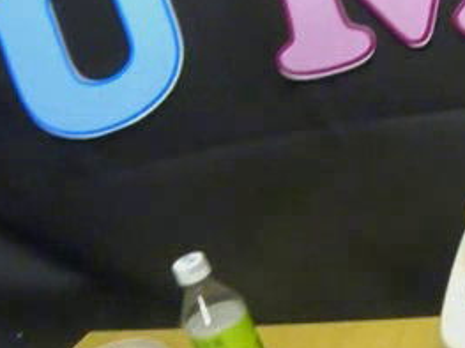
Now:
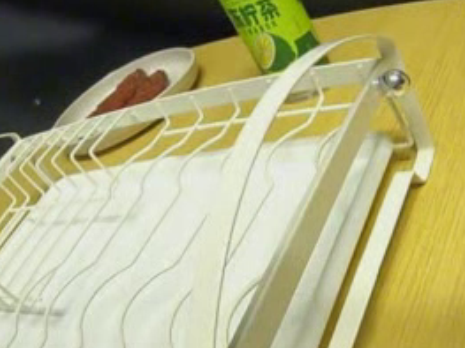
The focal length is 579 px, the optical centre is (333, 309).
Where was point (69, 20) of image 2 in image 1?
[57, 265]
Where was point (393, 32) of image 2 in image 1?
out of view
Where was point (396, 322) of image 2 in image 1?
out of view
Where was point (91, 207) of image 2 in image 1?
out of view
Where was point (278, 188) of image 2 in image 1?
out of view
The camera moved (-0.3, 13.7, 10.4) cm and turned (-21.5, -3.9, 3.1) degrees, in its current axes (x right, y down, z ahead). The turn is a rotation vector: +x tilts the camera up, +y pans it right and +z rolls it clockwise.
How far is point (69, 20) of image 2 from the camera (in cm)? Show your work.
Same point in image 1: (57, 265)
Lens distortion: too large to triangulate
Depth by eye ≈ 73.9 cm
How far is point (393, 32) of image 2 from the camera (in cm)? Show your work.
Same point in image 1: out of view, so can't triangulate
Depth by eye ≈ 51.3 cm
